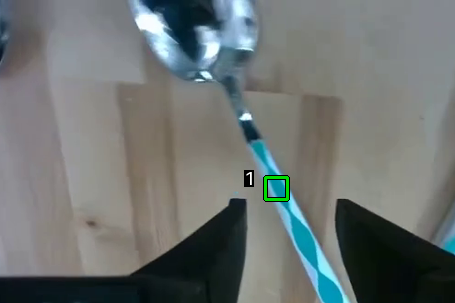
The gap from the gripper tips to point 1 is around 30 mm.
